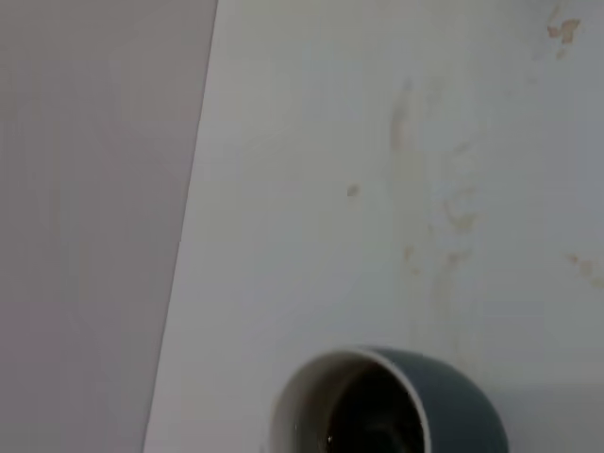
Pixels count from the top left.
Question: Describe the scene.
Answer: A cup with a dark interior sits at the bottom of the view, partly cut off by the edge. The pale surface around it is marked with brownish stains and smears. A plain greyish-pink area runs down the left side.

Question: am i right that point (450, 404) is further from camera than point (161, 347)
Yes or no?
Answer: No.

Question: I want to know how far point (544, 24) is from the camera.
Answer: 34.6 cm.

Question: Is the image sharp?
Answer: No, it's a bit blurry.

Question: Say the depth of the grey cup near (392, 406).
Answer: 30.7 cm.

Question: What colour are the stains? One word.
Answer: Brown

